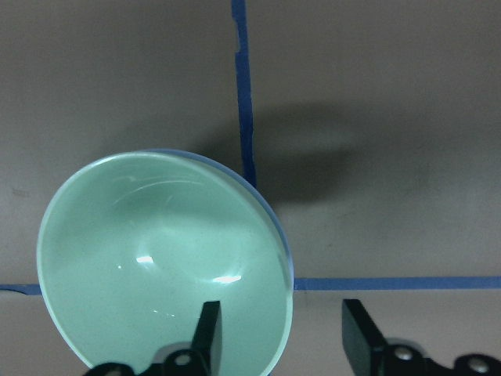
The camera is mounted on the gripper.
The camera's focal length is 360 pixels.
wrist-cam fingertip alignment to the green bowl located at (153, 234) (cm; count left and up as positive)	8.8, 1.0
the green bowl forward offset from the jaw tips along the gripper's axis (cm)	11.6
